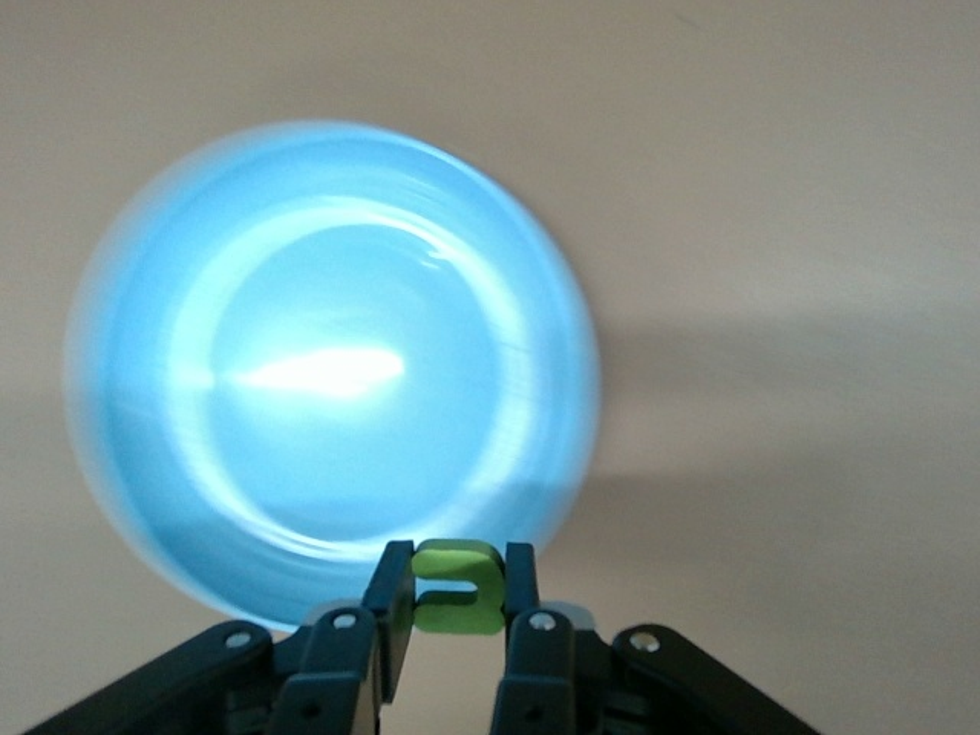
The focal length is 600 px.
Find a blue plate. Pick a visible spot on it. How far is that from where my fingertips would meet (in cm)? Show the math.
Where the fingertips would meet: pixel (457, 598), depth ≈ 16.4 cm
Blue plate: pixel (331, 348), depth ≈ 25.1 cm
Ahead = object depth - fingertip depth = 25.1 - 16.4 = 8.7 cm
Right of the fingertips ≈ -5.9 cm
Down from the fingertips ≈ -7.3 cm
Total distance = sqrt(ahead^2 + right^2 + down^2) = sqrt(8.7^2 + (-5.9)^2 + (-7.3)^2) = 12.8 cm
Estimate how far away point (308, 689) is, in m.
0.090
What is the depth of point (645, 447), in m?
0.254
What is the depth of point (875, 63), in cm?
24.9
